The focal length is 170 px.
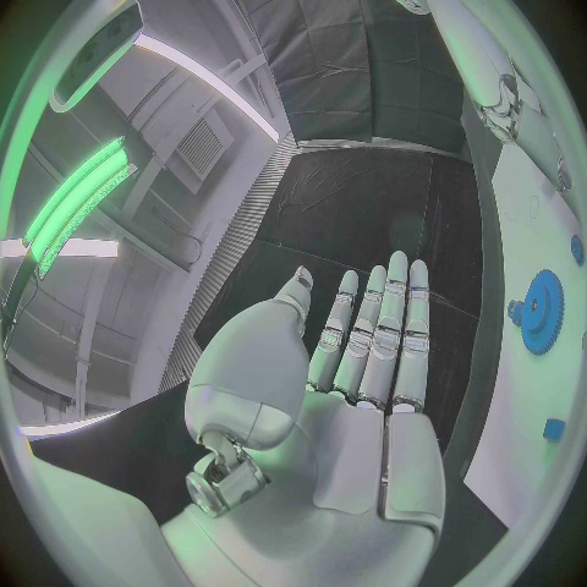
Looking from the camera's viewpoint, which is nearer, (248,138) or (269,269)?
(269,269)

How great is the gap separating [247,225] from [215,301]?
21.76 inches

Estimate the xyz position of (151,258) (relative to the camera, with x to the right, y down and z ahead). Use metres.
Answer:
(-1.539, -0.319, 1.358)

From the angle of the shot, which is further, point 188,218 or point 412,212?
point 188,218

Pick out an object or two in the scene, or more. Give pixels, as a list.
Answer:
- gear [541,312]

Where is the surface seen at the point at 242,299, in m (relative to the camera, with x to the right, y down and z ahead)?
(-0.320, 0.014, 0.975)

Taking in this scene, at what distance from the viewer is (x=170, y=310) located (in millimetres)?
1465

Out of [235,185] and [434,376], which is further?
[235,185]

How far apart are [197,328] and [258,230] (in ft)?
2.341

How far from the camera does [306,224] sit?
957 mm

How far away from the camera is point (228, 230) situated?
1.416 metres

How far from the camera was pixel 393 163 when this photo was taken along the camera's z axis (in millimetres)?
817

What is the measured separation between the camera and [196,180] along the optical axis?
5.153 feet

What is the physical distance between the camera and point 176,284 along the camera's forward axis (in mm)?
1541

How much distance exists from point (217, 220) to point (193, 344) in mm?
1093

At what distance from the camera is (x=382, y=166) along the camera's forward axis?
0.843 meters

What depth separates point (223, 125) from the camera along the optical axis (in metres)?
1.535

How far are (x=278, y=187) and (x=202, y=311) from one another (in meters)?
1.003
